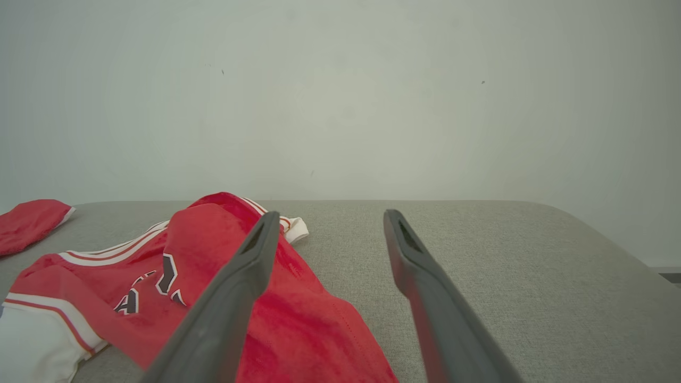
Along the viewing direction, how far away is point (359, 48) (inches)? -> I'd say 21.1 in.
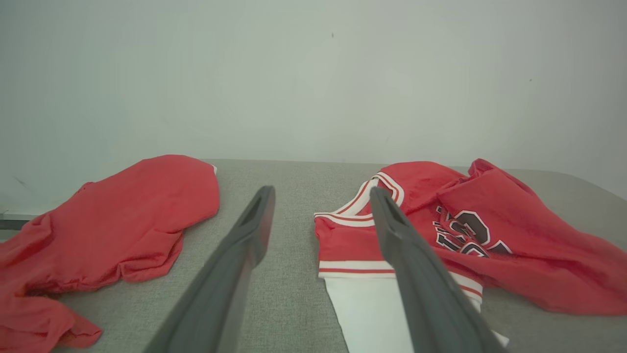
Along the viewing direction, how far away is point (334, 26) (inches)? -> I'd say 21.0 in.
